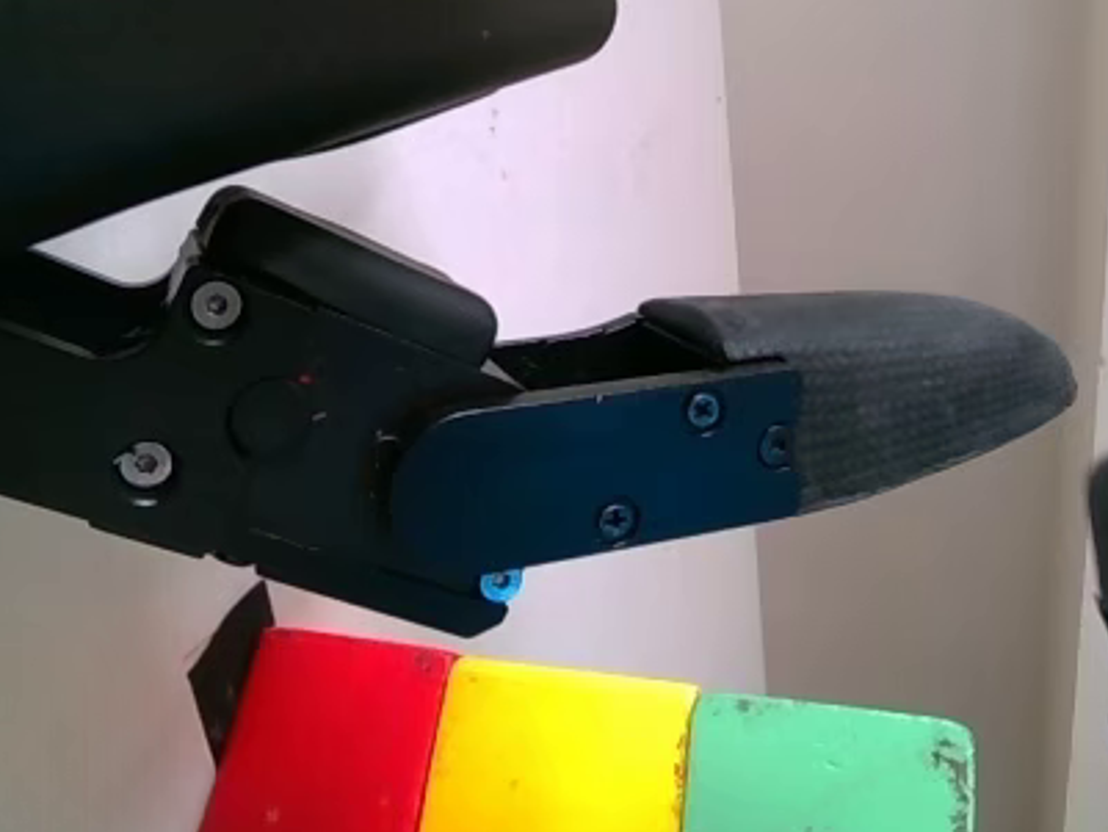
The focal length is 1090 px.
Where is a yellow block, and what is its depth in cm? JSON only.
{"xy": [554, 808], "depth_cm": 20.1}
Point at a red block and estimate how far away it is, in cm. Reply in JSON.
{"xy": [313, 814], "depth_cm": 21.0}
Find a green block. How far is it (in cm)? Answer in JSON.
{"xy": [830, 814], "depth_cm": 19.3}
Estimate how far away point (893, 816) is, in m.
0.191
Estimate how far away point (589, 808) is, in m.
0.200
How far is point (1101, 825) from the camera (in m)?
0.699
